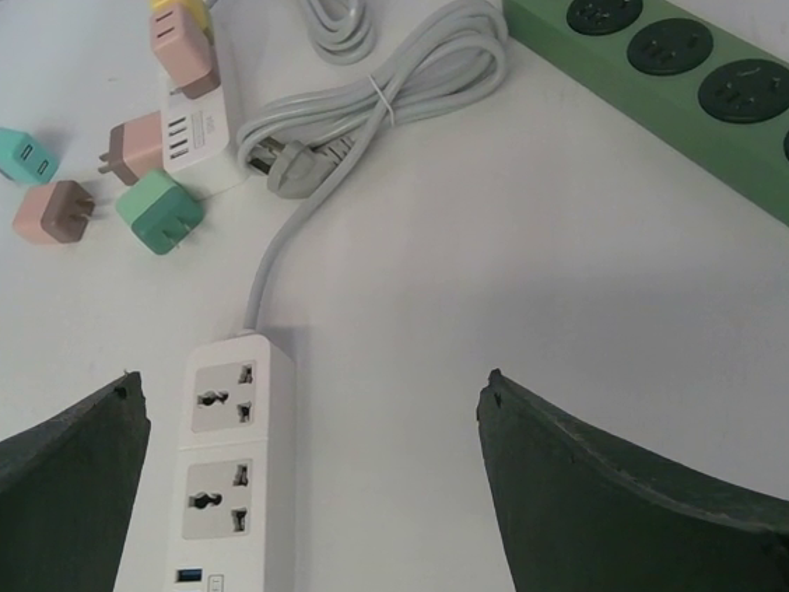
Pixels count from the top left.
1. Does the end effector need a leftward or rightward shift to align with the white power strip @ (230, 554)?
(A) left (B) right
A
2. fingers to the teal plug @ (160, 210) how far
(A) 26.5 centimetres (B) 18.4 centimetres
A
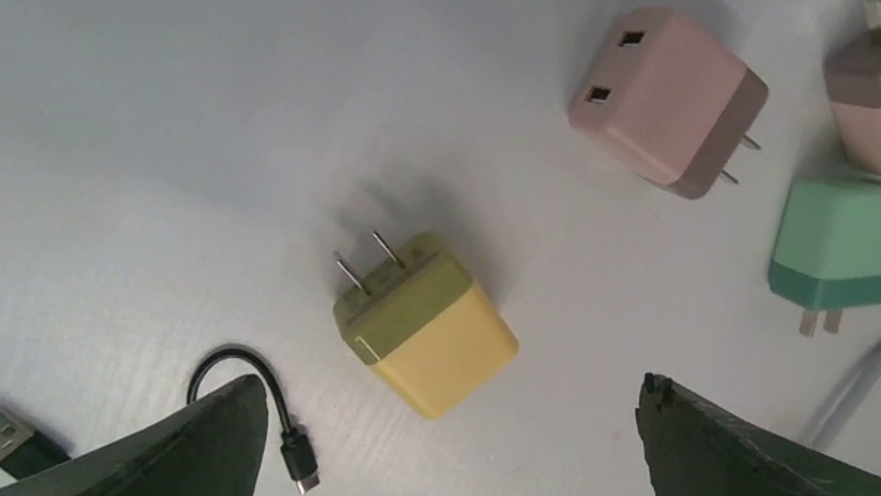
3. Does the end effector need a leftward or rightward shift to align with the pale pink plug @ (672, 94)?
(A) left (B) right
B
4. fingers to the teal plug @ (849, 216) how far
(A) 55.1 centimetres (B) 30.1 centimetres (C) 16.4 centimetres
C
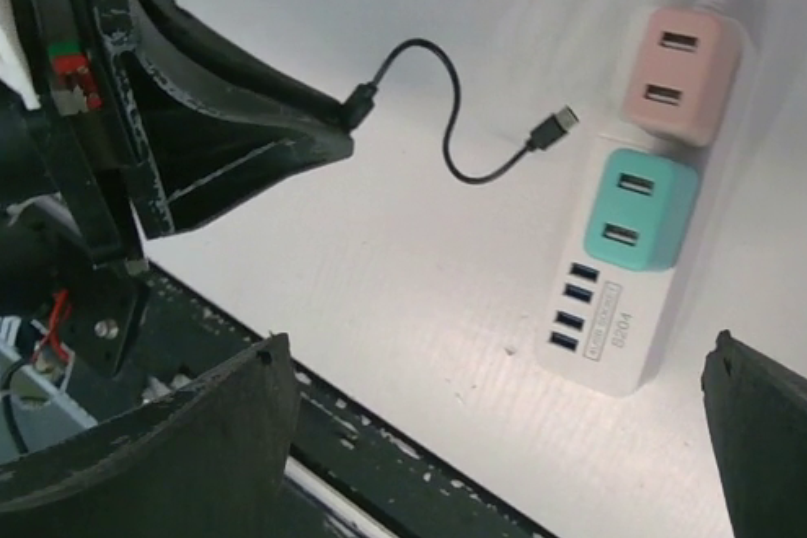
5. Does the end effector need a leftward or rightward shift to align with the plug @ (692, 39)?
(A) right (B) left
A
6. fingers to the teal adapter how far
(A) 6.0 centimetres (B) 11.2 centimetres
B
